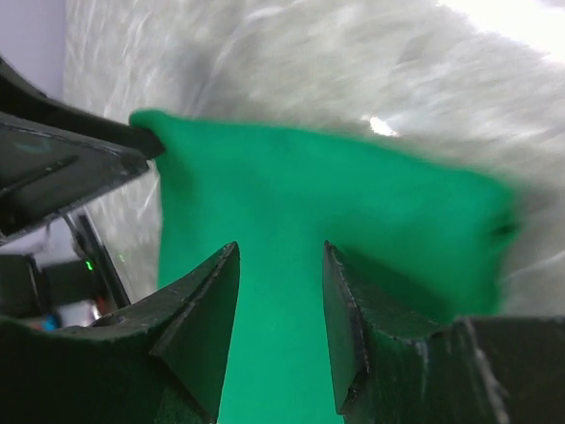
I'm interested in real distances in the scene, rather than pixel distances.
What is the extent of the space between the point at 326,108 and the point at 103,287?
16.96 inches

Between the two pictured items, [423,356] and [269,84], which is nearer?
[423,356]

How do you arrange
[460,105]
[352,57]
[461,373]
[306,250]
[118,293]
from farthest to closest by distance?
[118,293] → [306,250] → [352,57] → [460,105] → [461,373]

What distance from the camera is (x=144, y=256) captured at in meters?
0.399

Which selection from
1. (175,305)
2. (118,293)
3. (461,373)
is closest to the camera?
(461,373)

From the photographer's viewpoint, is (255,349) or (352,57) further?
(255,349)

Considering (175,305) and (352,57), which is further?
(352,57)

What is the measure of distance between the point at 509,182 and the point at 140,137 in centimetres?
18.7

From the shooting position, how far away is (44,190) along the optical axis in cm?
20.3

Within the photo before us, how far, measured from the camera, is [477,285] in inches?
5.17

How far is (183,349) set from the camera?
0.256 feet

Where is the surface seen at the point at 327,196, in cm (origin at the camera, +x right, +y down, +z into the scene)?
(2.1, -0.7, 17.6)

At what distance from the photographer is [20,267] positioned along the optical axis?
0.447 meters

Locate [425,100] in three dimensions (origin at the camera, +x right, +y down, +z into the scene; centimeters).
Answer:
(5.5, -4.3, 14.4)

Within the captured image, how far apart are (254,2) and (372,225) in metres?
0.146

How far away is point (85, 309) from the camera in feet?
1.706

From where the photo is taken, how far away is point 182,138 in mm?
239

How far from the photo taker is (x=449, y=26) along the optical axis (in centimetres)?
13.3

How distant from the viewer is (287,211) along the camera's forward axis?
7.72 inches

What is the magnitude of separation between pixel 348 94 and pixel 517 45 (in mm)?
70

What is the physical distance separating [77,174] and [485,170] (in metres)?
0.197

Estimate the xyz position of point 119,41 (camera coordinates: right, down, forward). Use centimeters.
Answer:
(-16.2, -16.9, 37.4)
